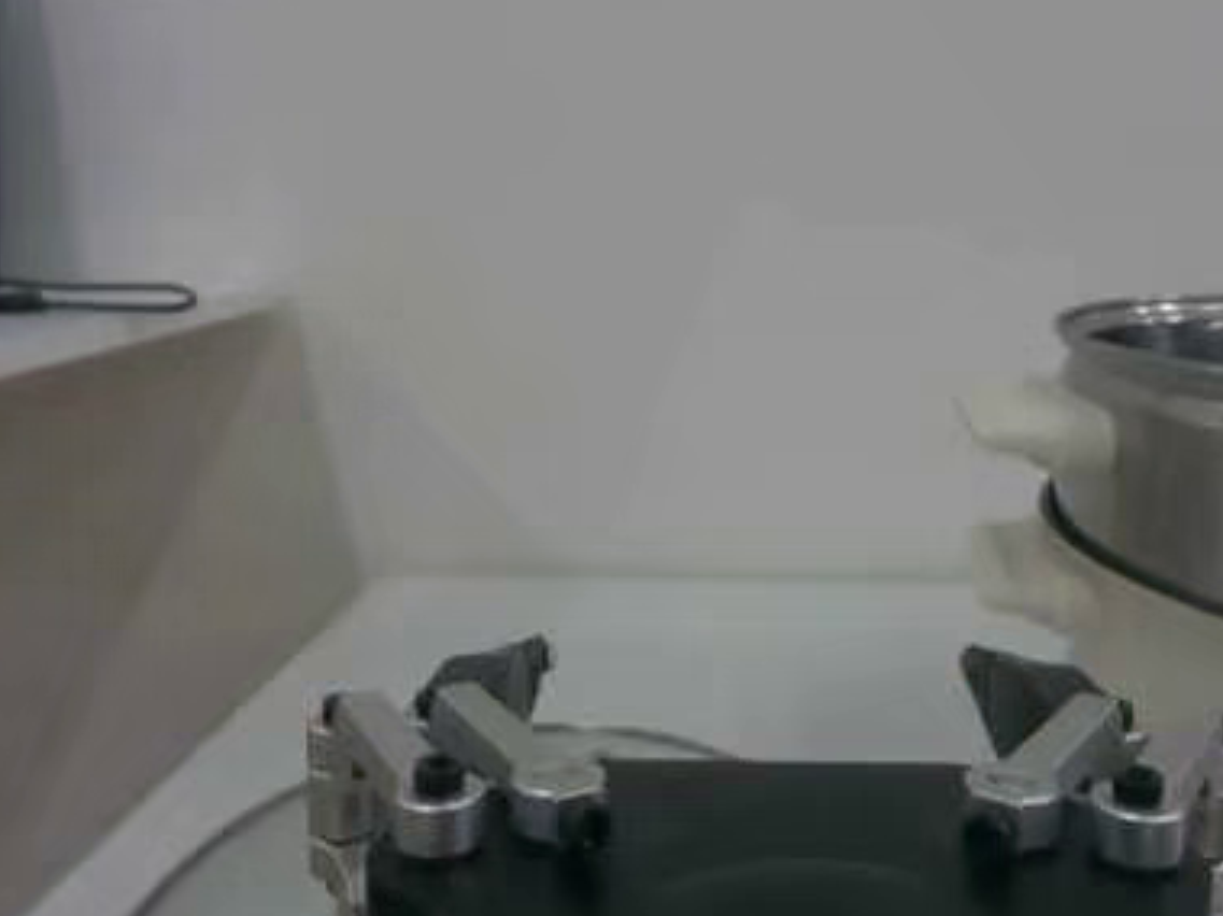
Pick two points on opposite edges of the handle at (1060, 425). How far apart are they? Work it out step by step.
True size ≈ 4.8 cm
Opposite edges: (966, 425), (1111, 425)
Size in the image = 1111 - 966 = 145 px
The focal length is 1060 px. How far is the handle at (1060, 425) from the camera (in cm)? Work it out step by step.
Distance = focal length × true size / size in the image = 1060 × 4.8 / 145 = 35.1 cm
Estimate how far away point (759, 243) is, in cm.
71.2
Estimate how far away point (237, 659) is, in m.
0.799
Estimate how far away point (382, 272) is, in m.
0.736
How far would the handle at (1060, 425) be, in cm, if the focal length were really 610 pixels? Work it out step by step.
Distance = focal length × true size / size in the image = 610 × 4.8 / 145 = 20.2 cm
